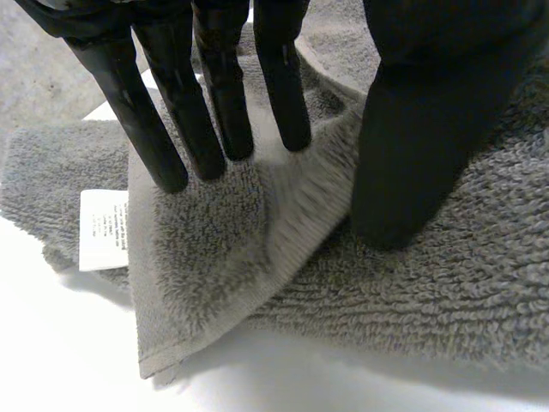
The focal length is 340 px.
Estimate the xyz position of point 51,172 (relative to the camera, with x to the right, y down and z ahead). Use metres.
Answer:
(-0.124, -0.020, 0.185)

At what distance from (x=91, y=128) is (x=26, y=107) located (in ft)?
1.82

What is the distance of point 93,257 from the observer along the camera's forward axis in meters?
0.16

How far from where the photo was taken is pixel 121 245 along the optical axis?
0.543 feet

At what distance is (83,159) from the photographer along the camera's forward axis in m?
0.19

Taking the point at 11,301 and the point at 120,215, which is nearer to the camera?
the point at 120,215

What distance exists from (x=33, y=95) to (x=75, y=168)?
1.968 ft

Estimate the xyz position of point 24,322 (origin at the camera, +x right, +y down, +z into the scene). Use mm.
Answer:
(-154, 70, 205)

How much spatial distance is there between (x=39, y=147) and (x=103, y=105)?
0.61 meters

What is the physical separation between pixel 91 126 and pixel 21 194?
6.7 centimetres

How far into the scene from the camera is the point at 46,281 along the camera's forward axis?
0.752 feet

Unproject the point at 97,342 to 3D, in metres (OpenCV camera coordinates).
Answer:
(-0.088, 0.066, 0.164)

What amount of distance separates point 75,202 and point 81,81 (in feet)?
2.18

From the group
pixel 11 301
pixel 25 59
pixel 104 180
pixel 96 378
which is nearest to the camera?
pixel 96 378

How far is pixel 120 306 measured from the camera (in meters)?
0.18

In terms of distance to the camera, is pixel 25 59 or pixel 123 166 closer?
pixel 123 166

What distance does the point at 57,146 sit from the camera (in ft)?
0.65

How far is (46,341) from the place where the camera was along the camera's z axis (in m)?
0.18

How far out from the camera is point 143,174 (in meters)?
0.18

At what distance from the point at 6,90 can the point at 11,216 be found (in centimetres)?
59.7

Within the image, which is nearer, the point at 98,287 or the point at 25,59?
the point at 98,287

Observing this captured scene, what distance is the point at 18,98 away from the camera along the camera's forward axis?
0.62 m

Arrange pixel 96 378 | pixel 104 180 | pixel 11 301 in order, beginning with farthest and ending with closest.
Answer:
pixel 11 301 > pixel 104 180 > pixel 96 378
